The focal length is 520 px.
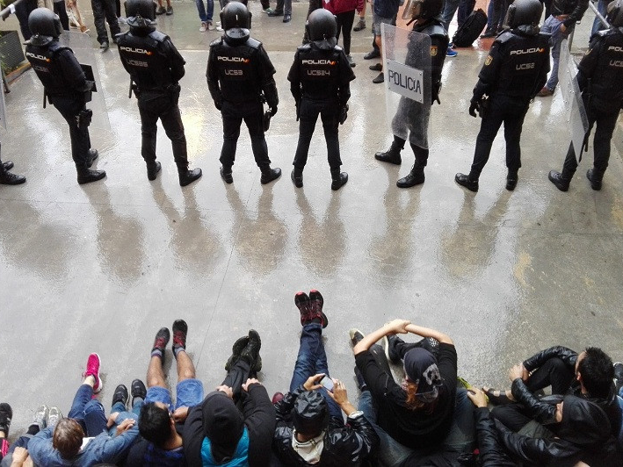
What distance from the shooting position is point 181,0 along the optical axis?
425 inches

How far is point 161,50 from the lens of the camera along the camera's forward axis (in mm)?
4673

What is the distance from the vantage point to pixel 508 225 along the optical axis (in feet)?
16.1

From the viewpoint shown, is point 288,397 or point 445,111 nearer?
point 288,397

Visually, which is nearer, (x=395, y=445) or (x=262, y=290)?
(x=395, y=445)

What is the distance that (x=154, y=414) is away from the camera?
2634 millimetres

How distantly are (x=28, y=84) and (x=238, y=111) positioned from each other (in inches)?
172

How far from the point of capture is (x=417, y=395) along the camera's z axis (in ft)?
8.62

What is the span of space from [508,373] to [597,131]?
2834 mm

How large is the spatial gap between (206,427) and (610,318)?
3.15m

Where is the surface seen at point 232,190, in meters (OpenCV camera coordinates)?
(-0.83, -0.45, 5.43)

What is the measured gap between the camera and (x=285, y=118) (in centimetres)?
666

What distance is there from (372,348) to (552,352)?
3.73ft

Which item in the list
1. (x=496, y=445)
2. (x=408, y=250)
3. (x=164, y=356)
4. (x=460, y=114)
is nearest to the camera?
(x=496, y=445)

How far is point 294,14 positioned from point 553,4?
16.3ft

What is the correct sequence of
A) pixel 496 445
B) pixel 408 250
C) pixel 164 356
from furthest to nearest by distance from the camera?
pixel 408 250 > pixel 164 356 > pixel 496 445

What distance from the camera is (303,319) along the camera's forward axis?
3.85 meters

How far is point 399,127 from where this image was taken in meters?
5.40

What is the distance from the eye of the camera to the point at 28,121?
663cm

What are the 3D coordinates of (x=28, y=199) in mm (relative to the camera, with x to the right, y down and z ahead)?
(-2956, -353, 5338)

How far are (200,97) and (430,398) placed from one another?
567cm

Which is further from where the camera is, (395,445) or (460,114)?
(460,114)

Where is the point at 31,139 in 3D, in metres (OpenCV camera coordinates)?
(-3.45, -1.16, 6.28)
